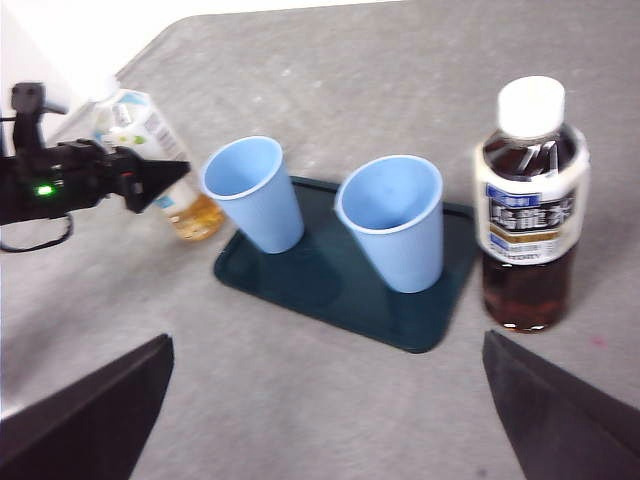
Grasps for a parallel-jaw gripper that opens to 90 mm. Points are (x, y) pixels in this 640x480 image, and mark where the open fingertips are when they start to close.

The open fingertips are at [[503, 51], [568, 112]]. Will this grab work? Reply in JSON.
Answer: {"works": false, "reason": "finger_hits_object"}

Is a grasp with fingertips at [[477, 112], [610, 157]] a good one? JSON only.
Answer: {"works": true}

